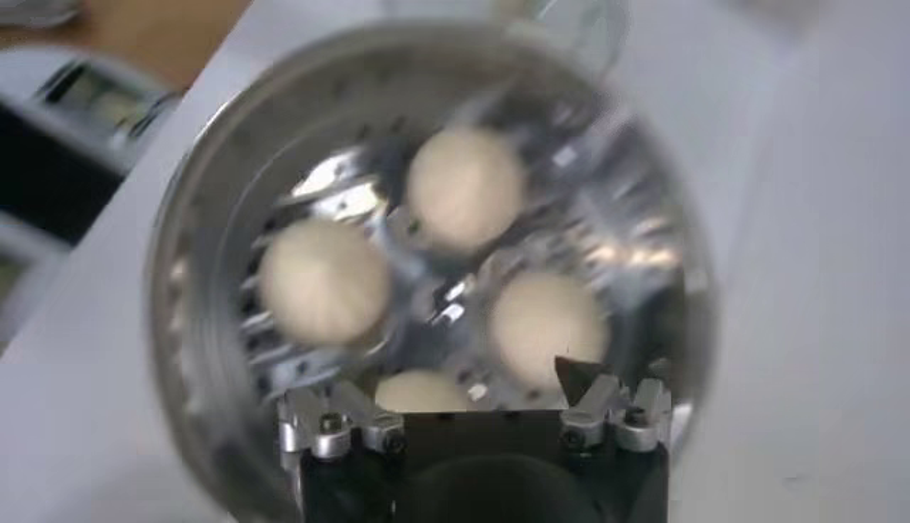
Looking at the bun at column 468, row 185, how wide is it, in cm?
To fit around the bun at column 468, row 185, the fingers should spread 7.2 cm.
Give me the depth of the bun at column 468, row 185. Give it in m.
From the lens, the bun at column 468, row 185 is about 0.269 m away.
